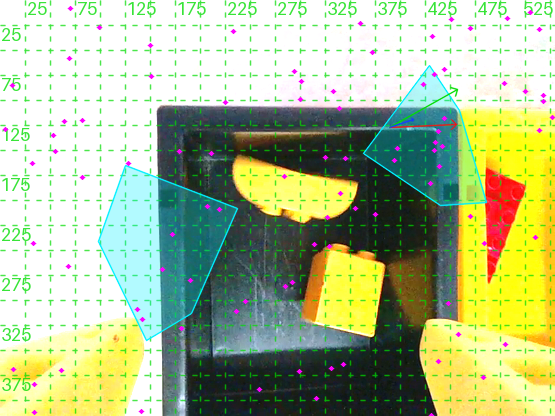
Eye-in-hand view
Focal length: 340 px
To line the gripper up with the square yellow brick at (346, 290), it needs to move 34 millimetres to the right.
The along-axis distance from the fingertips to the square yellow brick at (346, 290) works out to 68 millimetres.
